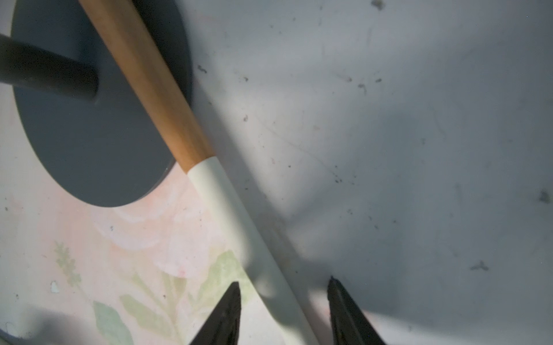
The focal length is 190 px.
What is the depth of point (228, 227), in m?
0.09
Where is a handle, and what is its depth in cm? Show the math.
Position in the image: (116, 19)
Opposite edges: (131, 87), (166, 65)
Span in pixels = sqrt((166 - 131)^2 + (87 - 65)^2) = 41 px
True span ≈ 1.8 cm
Depth = focal length * true span / span in pixels = 190 * 1.8 / 41 = 8.3 cm
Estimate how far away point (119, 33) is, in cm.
8.5
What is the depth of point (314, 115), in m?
0.09
